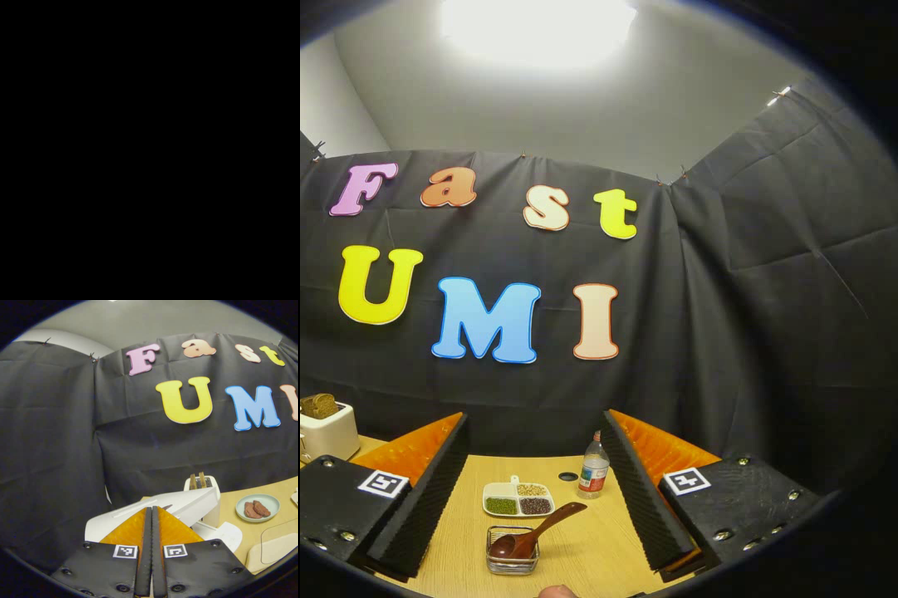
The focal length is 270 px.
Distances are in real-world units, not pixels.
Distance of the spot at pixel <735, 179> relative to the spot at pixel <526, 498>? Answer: 53.3 inches
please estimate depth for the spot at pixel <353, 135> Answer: 46.3 inches
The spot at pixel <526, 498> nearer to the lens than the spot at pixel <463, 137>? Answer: yes
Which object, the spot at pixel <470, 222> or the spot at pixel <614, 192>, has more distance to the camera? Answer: the spot at pixel <614, 192>
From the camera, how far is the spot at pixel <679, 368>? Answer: 35.9 inches
